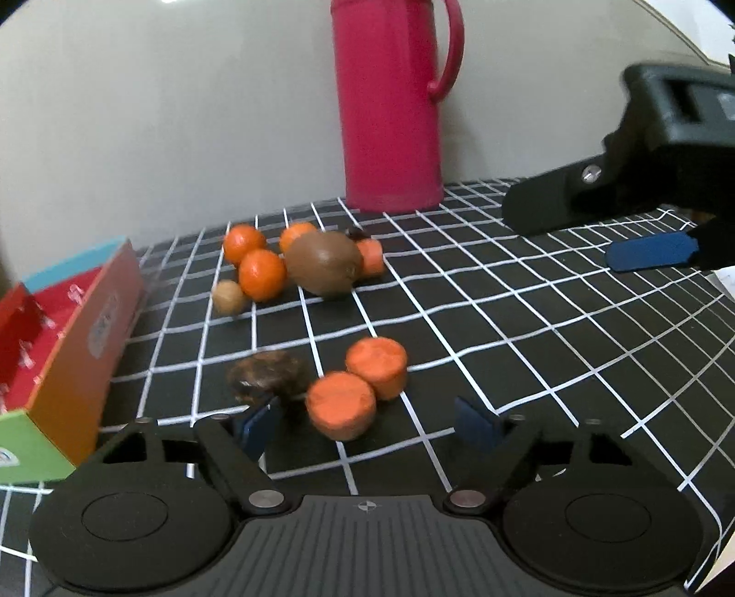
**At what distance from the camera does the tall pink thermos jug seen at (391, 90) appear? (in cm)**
The camera is 33.1 cm from the tall pink thermos jug seen at (391, 90).

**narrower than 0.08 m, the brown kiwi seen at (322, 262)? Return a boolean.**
true

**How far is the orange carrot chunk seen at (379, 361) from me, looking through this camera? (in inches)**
About 6.8 in.

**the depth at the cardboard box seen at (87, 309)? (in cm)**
It's roughly 17.8 cm from the lens.

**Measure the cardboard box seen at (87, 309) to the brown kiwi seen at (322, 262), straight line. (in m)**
Looks like 0.177 m.

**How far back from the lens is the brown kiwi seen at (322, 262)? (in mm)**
245 mm, roughly.

